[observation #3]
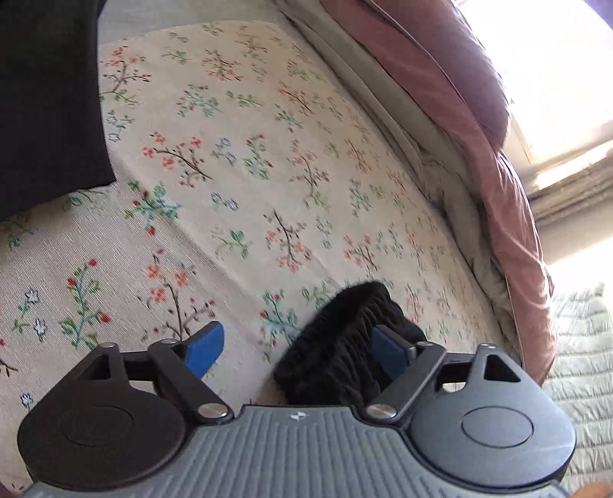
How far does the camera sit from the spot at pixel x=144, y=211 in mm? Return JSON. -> {"result_mm": 165}
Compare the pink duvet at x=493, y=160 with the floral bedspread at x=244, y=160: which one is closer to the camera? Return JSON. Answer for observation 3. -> {"result": "floral bedspread"}
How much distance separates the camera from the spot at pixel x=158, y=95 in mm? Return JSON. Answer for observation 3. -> {"result_mm": 192}
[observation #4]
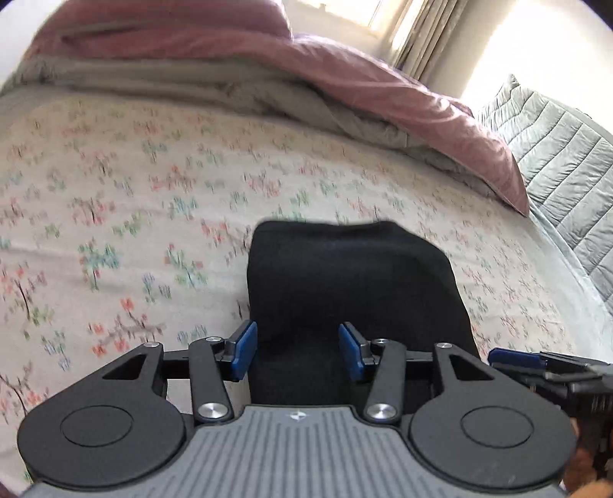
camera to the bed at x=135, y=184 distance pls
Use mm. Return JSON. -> {"result_mm": 287}
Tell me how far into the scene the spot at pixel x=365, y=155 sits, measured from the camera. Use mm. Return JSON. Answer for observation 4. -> {"result_mm": 566}
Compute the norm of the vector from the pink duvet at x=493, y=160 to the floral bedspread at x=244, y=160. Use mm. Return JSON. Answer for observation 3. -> {"result_mm": 497}
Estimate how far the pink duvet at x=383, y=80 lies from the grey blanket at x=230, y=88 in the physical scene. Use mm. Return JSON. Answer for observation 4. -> {"result_mm": 365}
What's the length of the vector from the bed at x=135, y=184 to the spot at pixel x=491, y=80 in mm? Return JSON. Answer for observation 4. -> {"result_mm": 2095}
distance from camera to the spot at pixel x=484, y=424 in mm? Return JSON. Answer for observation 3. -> {"result_mm": 48}
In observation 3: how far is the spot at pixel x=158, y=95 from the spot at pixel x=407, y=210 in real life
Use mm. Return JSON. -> {"result_mm": 367}
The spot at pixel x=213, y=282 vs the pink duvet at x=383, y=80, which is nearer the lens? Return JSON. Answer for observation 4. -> {"result": "spot at pixel x=213, y=282"}
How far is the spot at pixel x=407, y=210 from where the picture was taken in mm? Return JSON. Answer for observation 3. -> {"result_mm": 413}
